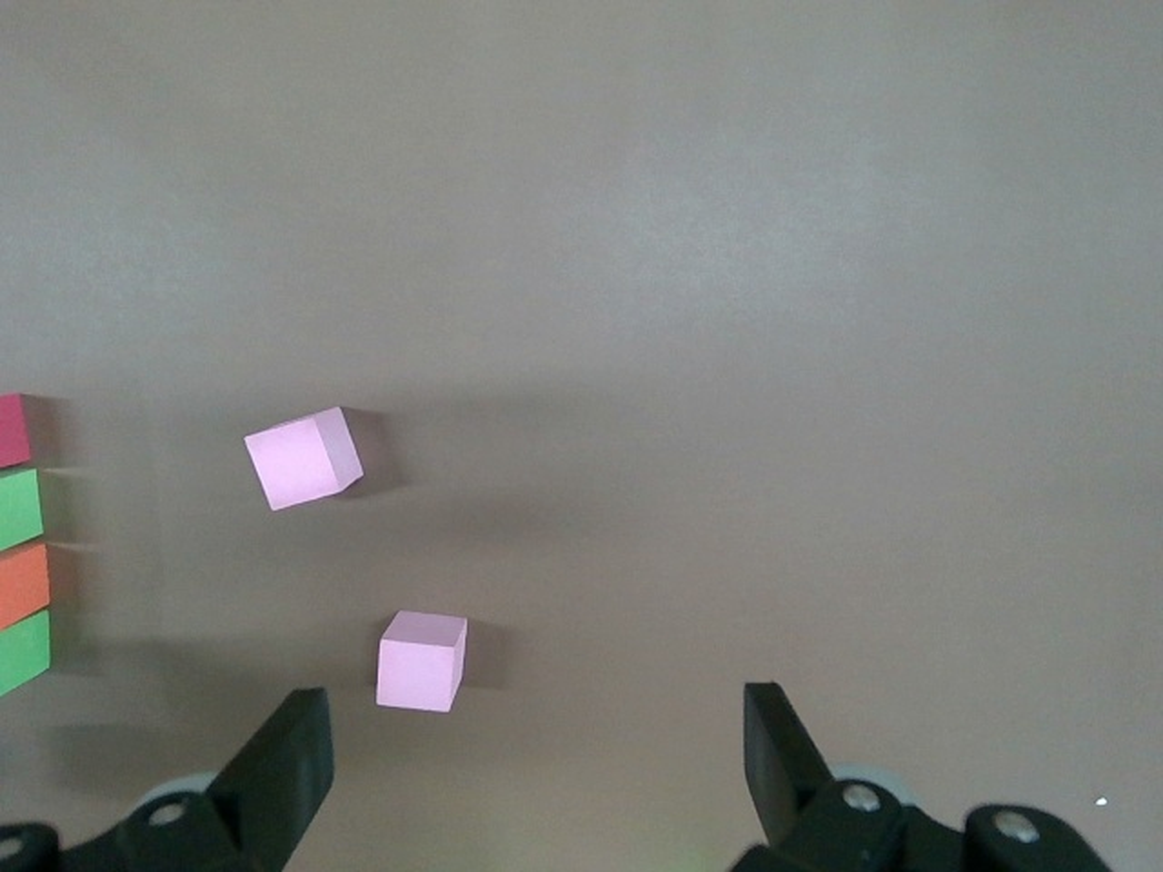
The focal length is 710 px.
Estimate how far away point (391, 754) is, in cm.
66.6
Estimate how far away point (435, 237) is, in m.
0.574
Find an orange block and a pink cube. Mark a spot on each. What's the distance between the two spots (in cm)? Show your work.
Orange block: at (22, 564), depth ≈ 60.7 cm
Pink cube: at (422, 645), depth ≈ 57.9 cm
Difference across the image ≈ 36.1 cm
Depth difference = 60.7 − 57.9 = 2.8 cm
Straight-line distance = √(difference across the image² + depth difference²) = √(36.1² + 2.8²) = 36.2 cm
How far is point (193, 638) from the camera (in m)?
0.649
